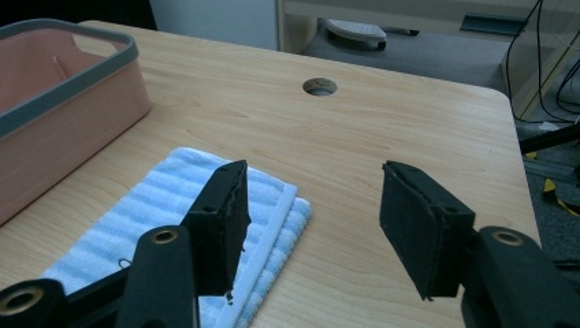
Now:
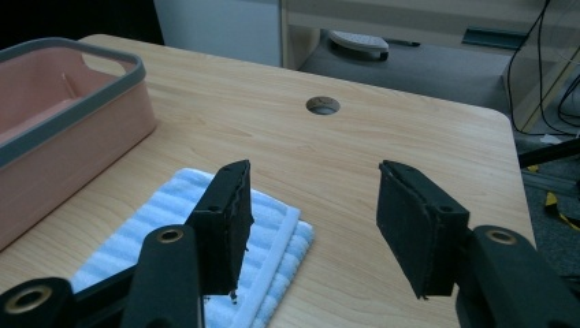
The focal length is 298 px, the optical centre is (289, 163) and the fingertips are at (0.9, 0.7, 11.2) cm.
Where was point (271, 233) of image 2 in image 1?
[268, 208]
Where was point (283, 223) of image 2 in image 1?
[280, 199]
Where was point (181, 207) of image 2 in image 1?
[176, 185]
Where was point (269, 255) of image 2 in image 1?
[266, 231]
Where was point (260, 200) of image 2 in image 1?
[257, 177]
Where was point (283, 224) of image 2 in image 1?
[280, 201]
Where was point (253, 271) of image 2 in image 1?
[250, 246]
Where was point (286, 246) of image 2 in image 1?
[283, 222]
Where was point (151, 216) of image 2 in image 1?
[145, 194]
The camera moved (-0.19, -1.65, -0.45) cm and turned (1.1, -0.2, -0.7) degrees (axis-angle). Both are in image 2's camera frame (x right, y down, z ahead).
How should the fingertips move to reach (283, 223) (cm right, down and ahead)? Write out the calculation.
Match in image 1: (280, 199)
Lens distortion: small
Without the rotation = (280, 199) rotated by (-1.1, 0.2, 0.7) degrees = (281, 205)
Parallax in y = 205 - 223 = -18 px
Pixels from centre = 205 - 163 = 42 px
Depth = (focal length * move down - pixels from centre * move ahead) / parallax = (298 * (-1.65) - 42 * (-0.45)) / (-18) = (-491.7 - (-18.9)) / (-18) = -472.8 / (-18) = 26.3 cm
Right of the camera = (x - centre x) * depth / focal length = (283 - 289) * 26.3 / 298 = -0.5 cm
Down from the camera = (y - centre y) * depth / focal length = (223 - 163) * 26.3 / 298 = 5.3 cm
Offset = (right, down, depth) - fingertips = (-0.5, 5.3, 26.3) - (0.9, 0.7, 11.2) = (-1.4, 4.6, 15.1) cm
Between the fingers? no
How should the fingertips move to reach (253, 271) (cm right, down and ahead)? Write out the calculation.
Match in image 1: (250, 246)
Lens distortion: small
Without the rotation = (250, 246) rotated by (-1.1, 0.2, 0.7) degrees = (250, 252)
Parallax in y = 252 - 271 = -19 px
Pixels from centre = 252 - 163 = 89 px
Depth = (focal length * move down - pixels from centre * move ahead) / parallax = (298 * (-1.65) - 89 * (-0.45)) / (-19) = (-491.7 - (-40.05)) / (-19) = -451.65 / (-19) = 23.8 cm
Right of the camera = (x - centre x) * depth / focal length = (253 - 289) * 23.8 / 298 = -2.9 cm
Down from the camera = (y - centre y) * depth / focal length = (271 - 163) * 23.8 / 298 = 8.6 cm
Offset = (right, down, depth) - fingertips = (-2.9, 8.6, 23.8) - (0.9, 0.7, 11.2) = (-3.8, 7.9, 12.6) cm
Between the fingers? no
